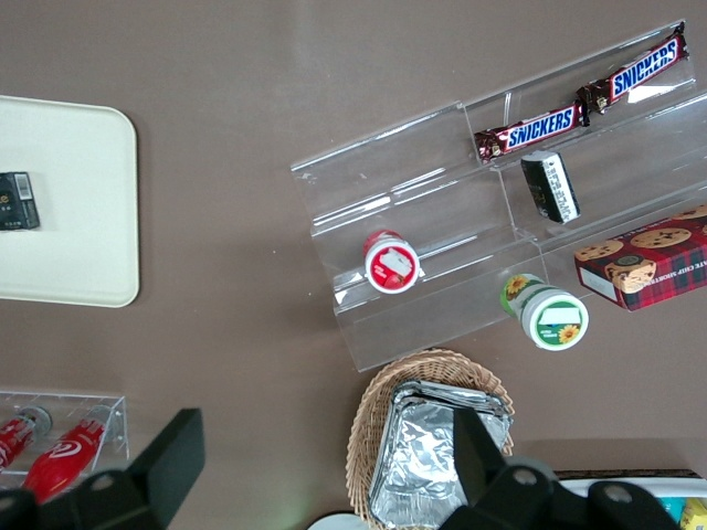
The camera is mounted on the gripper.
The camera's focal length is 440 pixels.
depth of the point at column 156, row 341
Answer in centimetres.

I'd say 62.0 centimetres.

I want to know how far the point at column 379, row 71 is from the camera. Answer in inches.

Around 21.2 inches.

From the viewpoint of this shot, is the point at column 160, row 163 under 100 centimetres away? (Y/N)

Y

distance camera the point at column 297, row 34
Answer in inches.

It's roughly 20.8 inches from the lens.

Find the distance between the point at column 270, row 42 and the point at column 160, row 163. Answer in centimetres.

Estimated: 20.4 centimetres.

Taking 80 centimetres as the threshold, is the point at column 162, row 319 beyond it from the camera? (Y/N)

N

